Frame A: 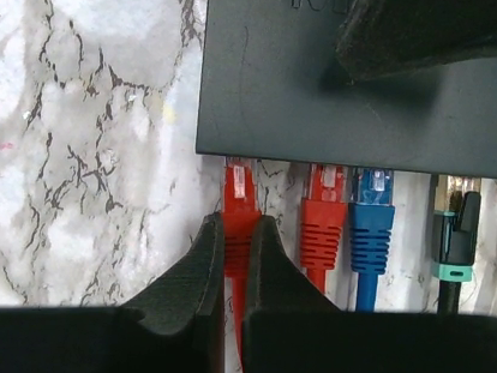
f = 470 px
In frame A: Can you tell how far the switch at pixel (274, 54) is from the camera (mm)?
~133 millimetres
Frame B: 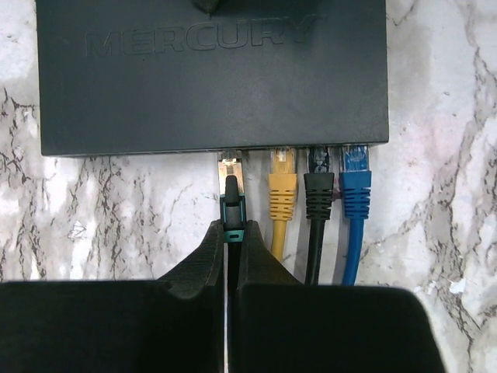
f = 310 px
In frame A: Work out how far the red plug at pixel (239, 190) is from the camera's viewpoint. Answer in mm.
~143 millimetres
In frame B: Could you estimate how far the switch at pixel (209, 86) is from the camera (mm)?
~134 millimetres
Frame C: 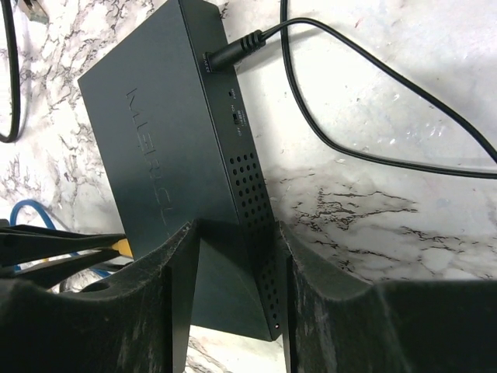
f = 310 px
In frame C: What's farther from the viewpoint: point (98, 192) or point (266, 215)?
Point (98, 192)
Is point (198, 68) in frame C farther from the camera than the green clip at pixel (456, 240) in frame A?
No
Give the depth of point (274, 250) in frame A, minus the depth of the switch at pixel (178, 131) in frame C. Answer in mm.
-31 millimetres
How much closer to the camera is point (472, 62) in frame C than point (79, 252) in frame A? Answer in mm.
69 millimetres
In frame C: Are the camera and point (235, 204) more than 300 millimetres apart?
No
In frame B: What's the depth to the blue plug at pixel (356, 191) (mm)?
~141 millimetres
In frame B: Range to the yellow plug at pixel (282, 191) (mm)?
~143 millimetres
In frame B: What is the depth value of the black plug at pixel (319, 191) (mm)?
~141 millimetres
